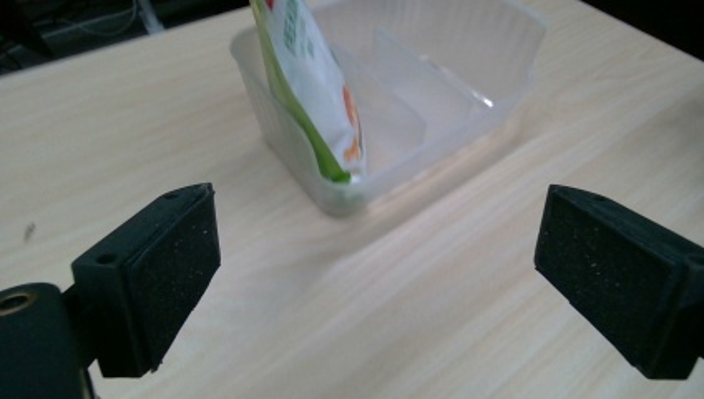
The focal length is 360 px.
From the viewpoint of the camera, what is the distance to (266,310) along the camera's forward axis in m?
0.245

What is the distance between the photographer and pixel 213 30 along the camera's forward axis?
437 mm

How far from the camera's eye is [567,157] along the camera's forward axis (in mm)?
334

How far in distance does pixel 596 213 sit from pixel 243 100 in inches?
13.63

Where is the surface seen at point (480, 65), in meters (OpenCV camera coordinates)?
(0.128, -0.134, 0.359)

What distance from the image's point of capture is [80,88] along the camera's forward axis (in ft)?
1.209

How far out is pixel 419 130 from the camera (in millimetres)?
272

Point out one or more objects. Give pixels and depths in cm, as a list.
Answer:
- pouch (308, 78): 21.6 cm

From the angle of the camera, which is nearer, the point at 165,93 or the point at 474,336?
the point at 474,336

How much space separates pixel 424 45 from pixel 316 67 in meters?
0.219

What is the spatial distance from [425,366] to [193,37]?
0.431m

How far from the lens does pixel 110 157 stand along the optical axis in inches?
12.52

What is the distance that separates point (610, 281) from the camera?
0.241ft

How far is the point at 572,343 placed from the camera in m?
0.239

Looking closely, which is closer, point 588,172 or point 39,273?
point 39,273

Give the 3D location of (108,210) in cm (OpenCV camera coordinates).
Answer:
(-19.4, 0.8, 28.6)

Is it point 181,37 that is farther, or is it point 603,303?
point 181,37

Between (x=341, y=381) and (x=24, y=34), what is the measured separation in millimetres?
1605
